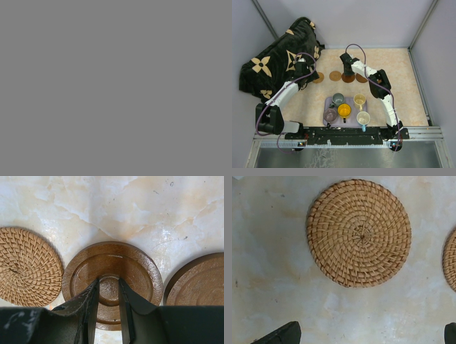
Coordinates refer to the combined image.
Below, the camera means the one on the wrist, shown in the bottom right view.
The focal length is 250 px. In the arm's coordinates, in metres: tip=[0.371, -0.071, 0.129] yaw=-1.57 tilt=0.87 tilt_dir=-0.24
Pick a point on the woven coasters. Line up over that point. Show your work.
Woven coasters: at (359, 231)
Going straight down, the gripper lands at: (345, 313)
Error right in the picture ~ 0.013 m
Error up in the picture ~ 0.081 m
Picture right, in the arm's axes = (cos(yaw), sin(yaw)) = (cos(-1.57), sin(-1.57)) = (0.001, -1.000)
Picture up, in the arm's axes = (-sin(yaw), cos(yaw)) = (1.000, 0.001)
Move = error right * picture right + error up * picture up = 0.013 * (0.001, -1.000) + 0.081 * (1.000, 0.001) = (0.081, -0.013) m
Target = tip + move = (0.371, -0.071) + (0.081, -0.013) = (0.452, -0.084) m
Length of the move = sqrt(0.081**2 + (-0.013)**2) = 0.082 m
Lined up already (within 0.02 m)? 0.082 >= 0.02, so no
